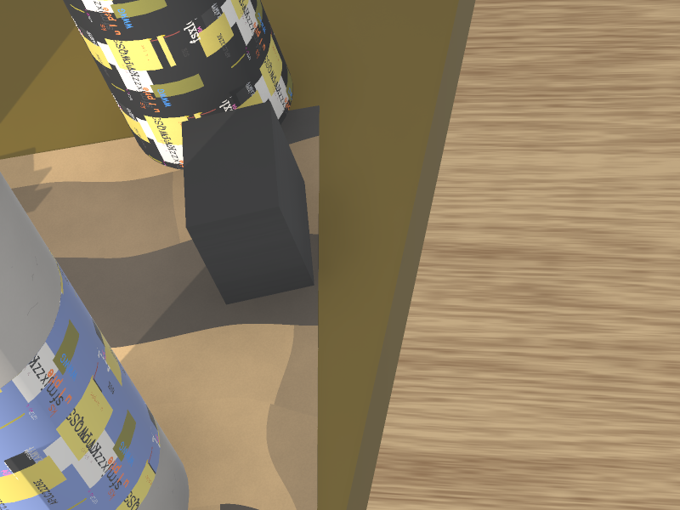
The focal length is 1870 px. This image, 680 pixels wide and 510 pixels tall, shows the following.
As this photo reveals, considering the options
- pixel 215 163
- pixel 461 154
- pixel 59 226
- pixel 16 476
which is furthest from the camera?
pixel 461 154

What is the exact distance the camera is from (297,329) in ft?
2.80

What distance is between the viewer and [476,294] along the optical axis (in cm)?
173.6

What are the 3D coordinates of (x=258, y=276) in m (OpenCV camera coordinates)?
(-0.037, 0.010, 0.858)

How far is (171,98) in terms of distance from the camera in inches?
34.47

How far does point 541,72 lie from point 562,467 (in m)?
0.46

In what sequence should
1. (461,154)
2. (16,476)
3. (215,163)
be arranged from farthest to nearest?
(461,154), (215,163), (16,476)

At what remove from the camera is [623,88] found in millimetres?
1837

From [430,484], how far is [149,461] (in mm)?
879

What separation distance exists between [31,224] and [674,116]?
1205 mm

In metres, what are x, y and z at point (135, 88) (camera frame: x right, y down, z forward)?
(-0.096, -0.078, 0.876)

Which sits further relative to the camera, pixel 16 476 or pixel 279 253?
pixel 279 253

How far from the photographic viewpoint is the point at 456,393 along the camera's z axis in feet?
5.50

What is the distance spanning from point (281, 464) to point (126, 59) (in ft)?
0.66

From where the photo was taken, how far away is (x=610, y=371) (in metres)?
1.65

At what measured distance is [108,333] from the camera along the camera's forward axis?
2.887ft

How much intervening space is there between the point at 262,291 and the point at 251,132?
0.07 m

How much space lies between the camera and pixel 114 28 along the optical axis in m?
0.84

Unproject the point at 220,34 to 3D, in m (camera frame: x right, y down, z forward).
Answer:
(-0.055, -0.101, 0.859)

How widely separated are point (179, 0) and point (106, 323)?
0.524 ft

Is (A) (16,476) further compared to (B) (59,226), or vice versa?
(B) (59,226)

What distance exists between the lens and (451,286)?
68.83 inches
